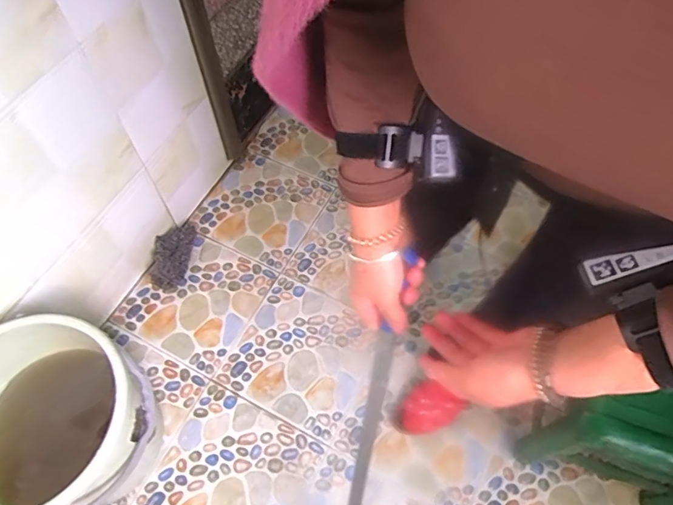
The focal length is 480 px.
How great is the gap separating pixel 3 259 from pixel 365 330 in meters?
0.729

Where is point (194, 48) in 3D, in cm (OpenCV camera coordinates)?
(-31.8, -45.7, 107.0)

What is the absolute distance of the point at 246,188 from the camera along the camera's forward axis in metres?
1.356

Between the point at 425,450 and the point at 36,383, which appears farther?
the point at 425,450

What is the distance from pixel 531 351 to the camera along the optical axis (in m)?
0.375

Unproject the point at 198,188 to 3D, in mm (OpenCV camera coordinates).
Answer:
(-368, -171, 1278)

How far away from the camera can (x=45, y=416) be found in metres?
0.873

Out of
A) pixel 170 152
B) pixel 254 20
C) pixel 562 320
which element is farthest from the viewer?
pixel 254 20

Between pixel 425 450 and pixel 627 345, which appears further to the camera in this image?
pixel 425 450

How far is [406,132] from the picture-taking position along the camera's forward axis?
0.413 meters

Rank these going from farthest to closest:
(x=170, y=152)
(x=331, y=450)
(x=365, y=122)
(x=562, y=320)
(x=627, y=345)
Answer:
(x=170, y=152) > (x=331, y=450) > (x=562, y=320) > (x=365, y=122) > (x=627, y=345)

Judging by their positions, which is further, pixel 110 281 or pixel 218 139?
pixel 218 139

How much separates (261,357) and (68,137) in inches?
23.60

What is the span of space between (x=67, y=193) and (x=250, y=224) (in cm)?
47.9

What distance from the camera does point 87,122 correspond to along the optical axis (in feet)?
2.836

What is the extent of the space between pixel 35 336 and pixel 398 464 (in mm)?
751

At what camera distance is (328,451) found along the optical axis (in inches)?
39.94

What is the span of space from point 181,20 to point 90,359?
2.353 ft

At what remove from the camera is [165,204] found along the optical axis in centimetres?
118.3

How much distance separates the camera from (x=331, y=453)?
1.012 meters

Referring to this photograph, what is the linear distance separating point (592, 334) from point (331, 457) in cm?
78.1

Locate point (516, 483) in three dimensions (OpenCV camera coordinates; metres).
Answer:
(0.374, 0.480, 0.994)

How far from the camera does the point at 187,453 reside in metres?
1.006
